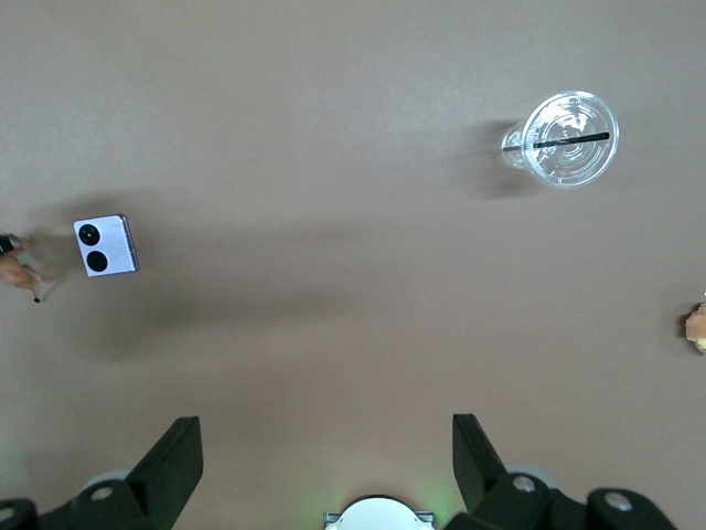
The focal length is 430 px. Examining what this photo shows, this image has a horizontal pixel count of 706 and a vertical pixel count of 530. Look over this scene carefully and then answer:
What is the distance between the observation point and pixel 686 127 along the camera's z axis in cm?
55.6

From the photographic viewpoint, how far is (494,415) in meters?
0.670

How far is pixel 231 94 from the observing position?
0.576 meters

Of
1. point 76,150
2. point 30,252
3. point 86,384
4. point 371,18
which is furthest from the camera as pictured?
point 86,384

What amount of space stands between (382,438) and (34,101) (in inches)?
28.13

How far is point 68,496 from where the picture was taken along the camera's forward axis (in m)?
0.748

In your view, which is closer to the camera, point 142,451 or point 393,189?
point 393,189

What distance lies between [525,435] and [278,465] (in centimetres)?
40.6

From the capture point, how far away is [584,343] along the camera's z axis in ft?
2.081

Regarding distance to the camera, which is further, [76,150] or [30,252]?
[30,252]

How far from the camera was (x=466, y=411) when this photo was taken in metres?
0.670

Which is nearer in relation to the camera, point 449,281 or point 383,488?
point 449,281

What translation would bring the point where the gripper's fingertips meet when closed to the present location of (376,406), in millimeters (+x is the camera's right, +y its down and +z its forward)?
(44, 162, 512)

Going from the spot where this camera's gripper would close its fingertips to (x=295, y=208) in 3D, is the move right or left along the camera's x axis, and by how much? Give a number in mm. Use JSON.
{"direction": "left", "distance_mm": 75}

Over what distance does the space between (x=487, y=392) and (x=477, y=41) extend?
0.501 metres

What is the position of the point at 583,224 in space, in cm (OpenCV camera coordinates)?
(31.8, -5.9, 59.3)

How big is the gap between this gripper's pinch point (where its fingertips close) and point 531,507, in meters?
0.085

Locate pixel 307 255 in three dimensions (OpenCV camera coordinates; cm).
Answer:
(-7.1, -1.6, 62.3)

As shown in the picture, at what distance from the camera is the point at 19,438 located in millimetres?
724

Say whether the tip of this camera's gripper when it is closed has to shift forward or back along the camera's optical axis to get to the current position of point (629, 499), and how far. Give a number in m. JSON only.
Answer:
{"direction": "back", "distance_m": 0.070}

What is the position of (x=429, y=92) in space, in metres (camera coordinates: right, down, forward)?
(0.098, -0.231, 0.563)

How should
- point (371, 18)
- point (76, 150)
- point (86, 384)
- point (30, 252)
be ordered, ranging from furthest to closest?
1. point (86, 384)
2. point (30, 252)
3. point (76, 150)
4. point (371, 18)

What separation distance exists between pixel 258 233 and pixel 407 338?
27.0 centimetres

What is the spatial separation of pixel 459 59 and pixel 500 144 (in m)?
0.123

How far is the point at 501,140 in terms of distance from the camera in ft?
1.880

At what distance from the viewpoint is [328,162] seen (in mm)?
591

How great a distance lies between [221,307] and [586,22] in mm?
629
